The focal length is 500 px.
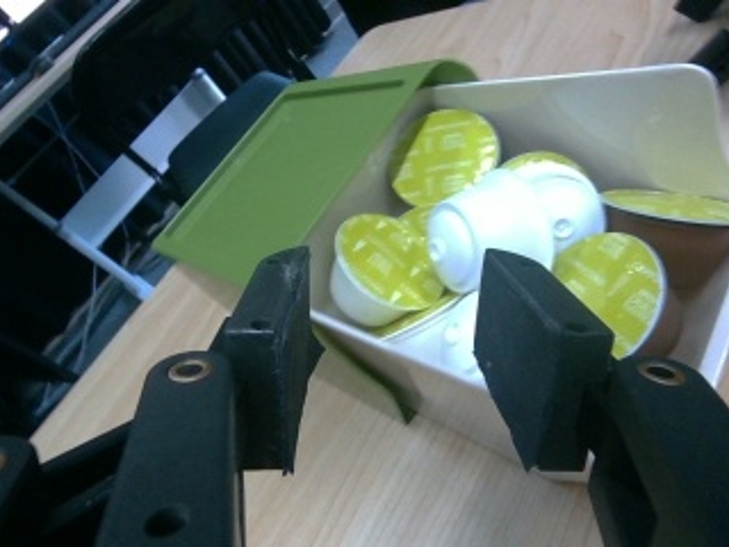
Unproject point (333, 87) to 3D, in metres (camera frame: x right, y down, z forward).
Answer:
(-0.018, -0.105, 0.278)

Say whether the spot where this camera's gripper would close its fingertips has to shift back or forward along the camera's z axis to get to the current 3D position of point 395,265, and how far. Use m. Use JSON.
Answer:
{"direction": "forward", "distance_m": 0.103}

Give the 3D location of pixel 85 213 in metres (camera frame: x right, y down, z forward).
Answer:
(-1.020, -0.221, 1.771)

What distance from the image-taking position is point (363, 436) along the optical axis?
0.284 meters

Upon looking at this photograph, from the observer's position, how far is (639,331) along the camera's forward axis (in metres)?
0.154

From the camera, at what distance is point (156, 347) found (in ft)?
1.505

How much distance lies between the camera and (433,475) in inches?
9.86

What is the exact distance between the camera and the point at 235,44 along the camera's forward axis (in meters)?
2.124

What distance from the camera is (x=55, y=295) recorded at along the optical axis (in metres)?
1.919

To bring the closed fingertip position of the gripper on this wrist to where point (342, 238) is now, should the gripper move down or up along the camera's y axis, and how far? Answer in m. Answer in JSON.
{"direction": "up", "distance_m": 0.023}

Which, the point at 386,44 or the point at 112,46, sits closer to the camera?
the point at 386,44

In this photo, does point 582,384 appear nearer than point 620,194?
Yes

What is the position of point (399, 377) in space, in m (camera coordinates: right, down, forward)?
(0.014, 0.041, 0.196)

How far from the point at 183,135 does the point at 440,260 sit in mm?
1970

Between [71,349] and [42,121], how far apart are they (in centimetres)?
86.9

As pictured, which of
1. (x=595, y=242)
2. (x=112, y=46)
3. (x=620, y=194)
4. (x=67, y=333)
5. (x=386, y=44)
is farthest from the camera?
(x=67, y=333)

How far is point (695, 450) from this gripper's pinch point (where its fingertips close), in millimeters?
66

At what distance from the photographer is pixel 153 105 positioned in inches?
75.75

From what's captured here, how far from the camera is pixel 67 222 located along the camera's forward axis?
1.744 meters

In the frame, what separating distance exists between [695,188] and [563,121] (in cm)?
6.0

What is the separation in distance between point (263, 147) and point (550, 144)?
15.8cm

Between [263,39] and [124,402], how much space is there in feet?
6.991

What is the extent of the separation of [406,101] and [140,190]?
1.892m

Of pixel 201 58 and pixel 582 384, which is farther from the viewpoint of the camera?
pixel 201 58

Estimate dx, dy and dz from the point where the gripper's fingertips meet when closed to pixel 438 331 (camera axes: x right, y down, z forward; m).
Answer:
(0.022, 0.015, 0.079)

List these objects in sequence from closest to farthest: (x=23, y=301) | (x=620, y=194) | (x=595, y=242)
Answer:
(x=595, y=242)
(x=620, y=194)
(x=23, y=301)

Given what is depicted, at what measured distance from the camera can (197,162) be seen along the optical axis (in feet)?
3.991
